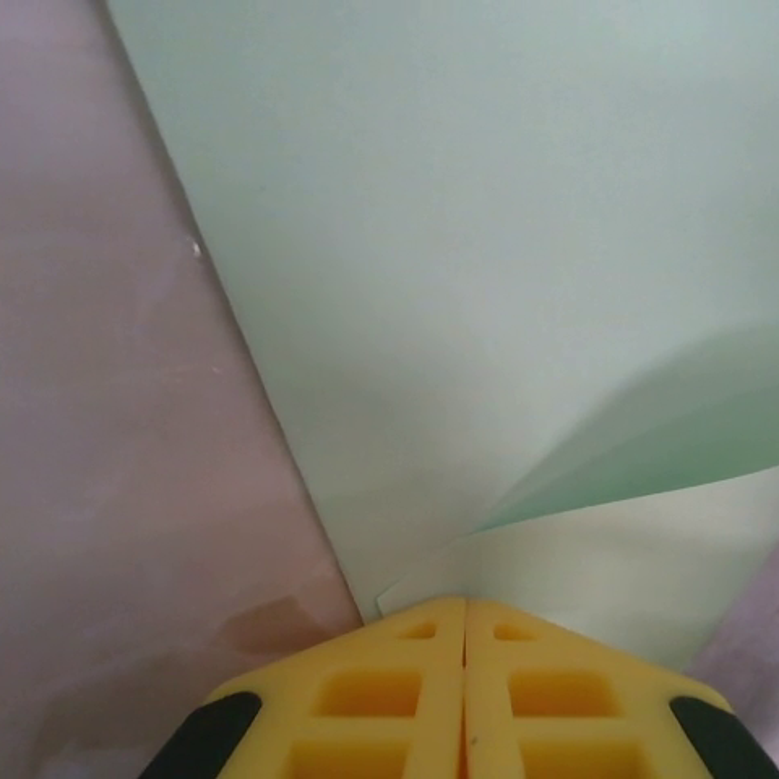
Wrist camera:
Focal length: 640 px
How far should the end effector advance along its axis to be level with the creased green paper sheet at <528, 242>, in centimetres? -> Around 1.5 centimetres
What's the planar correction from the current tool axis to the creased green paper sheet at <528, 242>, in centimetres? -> Right by 0.8 centimetres; up by 5.3 centimetres
